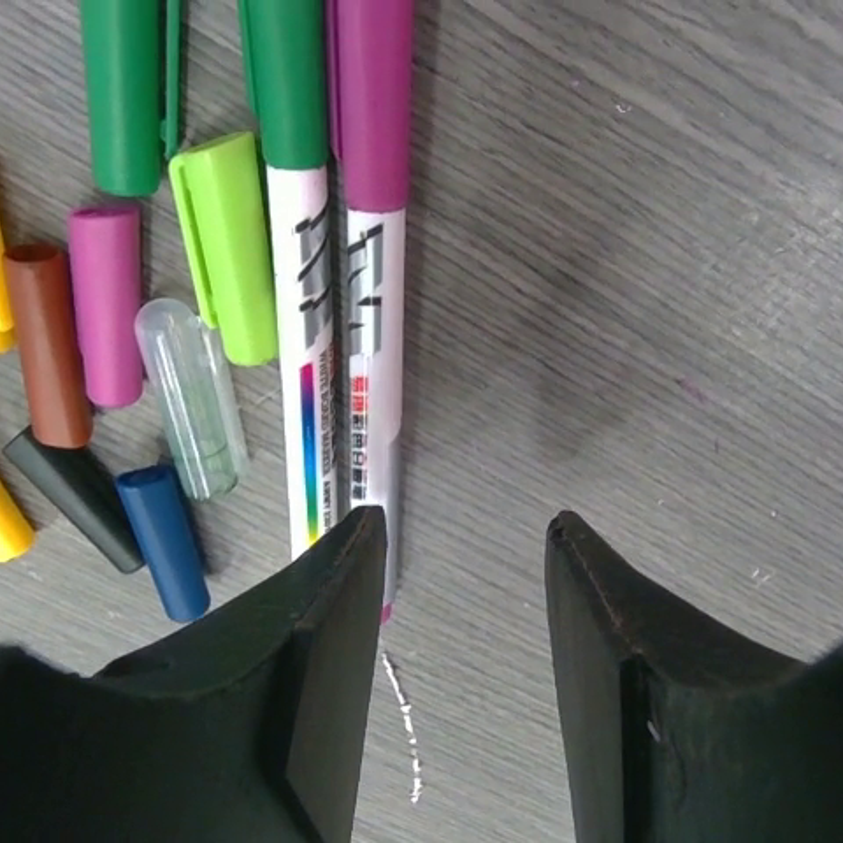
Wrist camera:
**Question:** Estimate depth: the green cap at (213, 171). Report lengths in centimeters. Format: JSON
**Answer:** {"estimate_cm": 12.5}

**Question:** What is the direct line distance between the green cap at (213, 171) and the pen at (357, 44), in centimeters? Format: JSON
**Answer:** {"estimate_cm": 3.2}

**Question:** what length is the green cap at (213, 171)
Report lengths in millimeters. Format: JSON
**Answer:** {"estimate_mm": 41}

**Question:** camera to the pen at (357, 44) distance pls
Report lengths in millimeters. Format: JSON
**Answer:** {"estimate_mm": 112}

